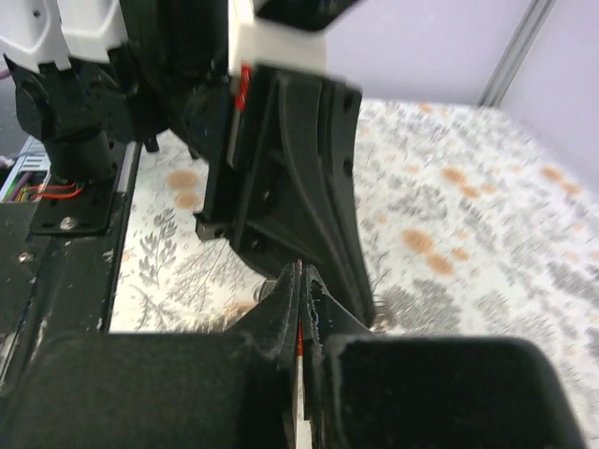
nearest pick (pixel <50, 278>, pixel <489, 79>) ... Pixel <50, 278>.
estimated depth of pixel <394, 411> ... 1.2 in.
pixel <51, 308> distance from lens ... 12.3 in.
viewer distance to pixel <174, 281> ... 13.9 in.
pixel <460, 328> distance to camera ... 14.5 in.
